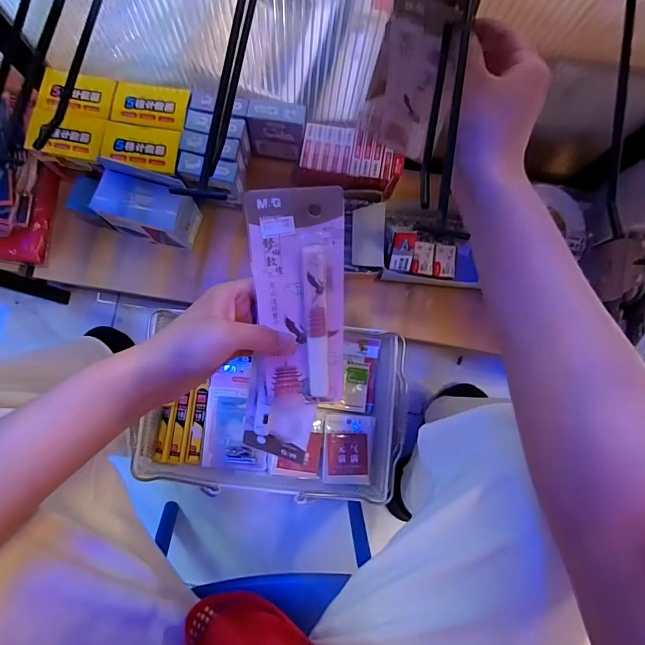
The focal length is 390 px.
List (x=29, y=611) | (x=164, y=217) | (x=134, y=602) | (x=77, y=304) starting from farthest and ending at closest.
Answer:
(x=77, y=304) > (x=164, y=217) > (x=134, y=602) > (x=29, y=611)

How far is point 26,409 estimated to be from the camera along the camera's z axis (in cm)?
22.7

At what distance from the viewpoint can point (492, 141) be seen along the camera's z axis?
0.25 metres

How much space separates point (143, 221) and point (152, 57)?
0.26m

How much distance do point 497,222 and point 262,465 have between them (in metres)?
0.47

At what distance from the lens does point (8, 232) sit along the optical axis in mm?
585

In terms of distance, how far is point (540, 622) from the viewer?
0.847ft

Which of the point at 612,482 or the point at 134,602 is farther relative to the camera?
the point at 134,602

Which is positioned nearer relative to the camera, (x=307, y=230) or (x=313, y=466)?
(x=307, y=230)

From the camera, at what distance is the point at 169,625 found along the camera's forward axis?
0.34 meters

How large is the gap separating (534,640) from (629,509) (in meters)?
0.13

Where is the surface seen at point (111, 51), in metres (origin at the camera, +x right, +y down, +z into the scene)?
(-0.304, -0.390, 0.543)

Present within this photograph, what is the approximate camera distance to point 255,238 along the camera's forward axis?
24.9 cm

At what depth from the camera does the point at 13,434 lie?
222 mm

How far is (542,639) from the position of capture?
258mm

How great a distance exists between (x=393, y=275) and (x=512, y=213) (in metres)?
0.37

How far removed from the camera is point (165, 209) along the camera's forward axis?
53.7 centimetres

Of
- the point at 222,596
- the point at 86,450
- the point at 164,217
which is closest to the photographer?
the point at 86,450

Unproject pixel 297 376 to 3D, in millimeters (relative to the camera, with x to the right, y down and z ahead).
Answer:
(-20, 42, 307)

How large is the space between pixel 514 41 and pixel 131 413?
351mm

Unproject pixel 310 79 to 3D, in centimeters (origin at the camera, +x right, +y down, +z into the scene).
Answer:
(-2.2, -39.2, 63.4)

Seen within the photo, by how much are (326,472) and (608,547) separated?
1.341ft

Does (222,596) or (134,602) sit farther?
(222,596)
